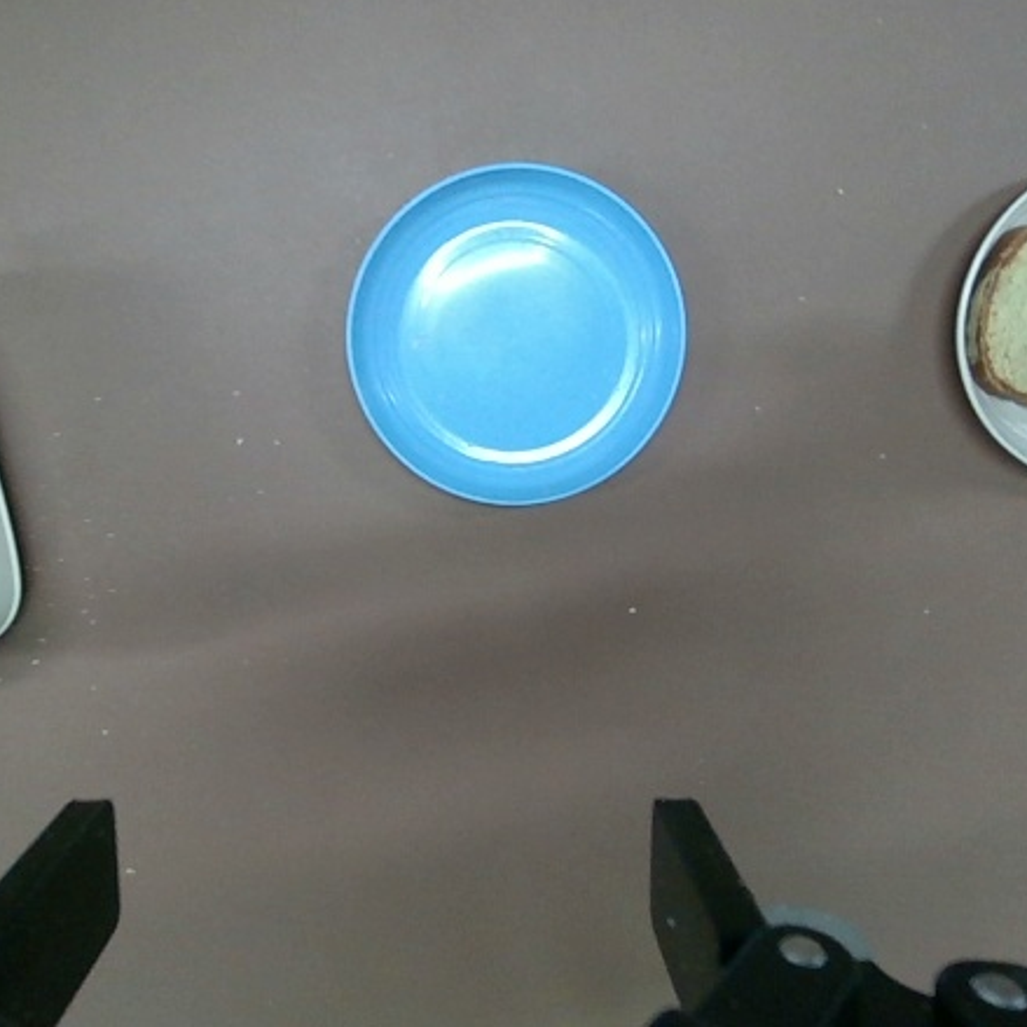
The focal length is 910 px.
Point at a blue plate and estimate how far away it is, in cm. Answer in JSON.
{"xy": [518, 314], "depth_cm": 54.5}
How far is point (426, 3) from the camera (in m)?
0.526
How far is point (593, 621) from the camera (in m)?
0.586
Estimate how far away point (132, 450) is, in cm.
56.6
